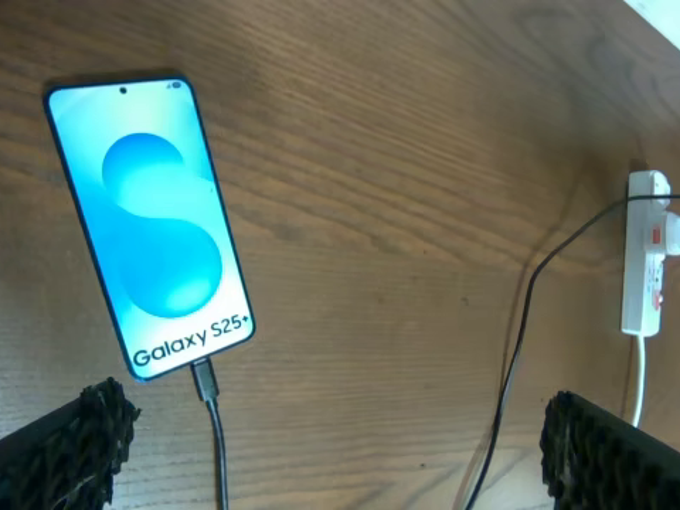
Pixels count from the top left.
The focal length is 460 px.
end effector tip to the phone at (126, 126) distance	20.6 centimetres
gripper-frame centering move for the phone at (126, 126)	left: 10.9 centimetres; up: 2.7 centimetres
